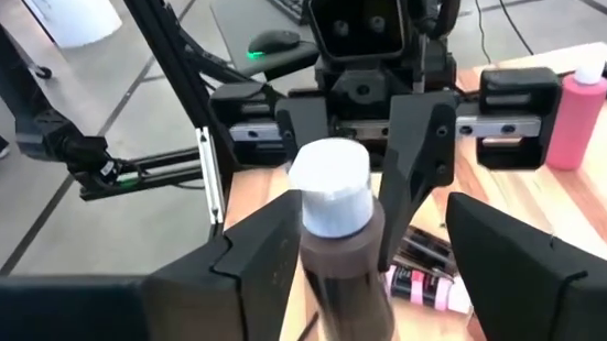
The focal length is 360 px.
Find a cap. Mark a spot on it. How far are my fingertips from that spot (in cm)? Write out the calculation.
Where the fingertips would meet: at (376, 205), depth ≈ 10.9 cm
Cap: at (331, 169), depth ≈ 11.0 cm
Ahead = object depth − fingertip depth = 11.0 − 10.9 = 0.1 cm
Right of the fingertips ≈ -1.4 cm
Down from the fingertips ≈ -1.1 cm
Distance = √(ahead² + right² + down²) = √(0.1² + (-1.4)² + (-1.1)²) = 1.8 cm
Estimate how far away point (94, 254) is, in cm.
162.5
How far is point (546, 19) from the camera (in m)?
2.590
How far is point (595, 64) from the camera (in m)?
0.426
